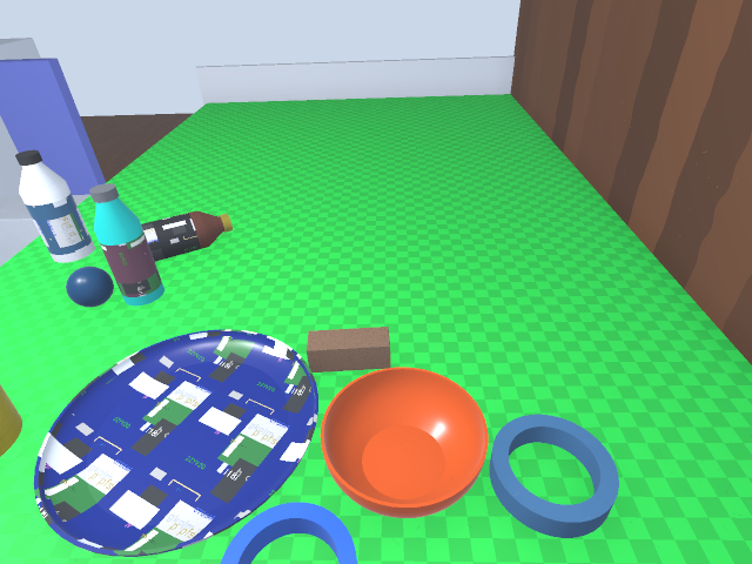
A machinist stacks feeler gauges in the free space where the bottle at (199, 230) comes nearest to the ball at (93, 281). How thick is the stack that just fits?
6.0 cm

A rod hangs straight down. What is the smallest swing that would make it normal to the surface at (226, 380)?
0 degrees

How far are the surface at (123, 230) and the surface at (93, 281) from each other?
9.2 cm

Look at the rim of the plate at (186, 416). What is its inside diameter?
25.5 cm

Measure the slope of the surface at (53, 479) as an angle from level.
34 degrees

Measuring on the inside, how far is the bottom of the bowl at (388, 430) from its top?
4.8 cm

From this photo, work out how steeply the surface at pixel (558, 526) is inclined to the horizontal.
89 degrees

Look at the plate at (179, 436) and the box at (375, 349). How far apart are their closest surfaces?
0.4 cm

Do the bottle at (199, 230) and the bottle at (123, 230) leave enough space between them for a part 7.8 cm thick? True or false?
false

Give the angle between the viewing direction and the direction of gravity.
55 degrees

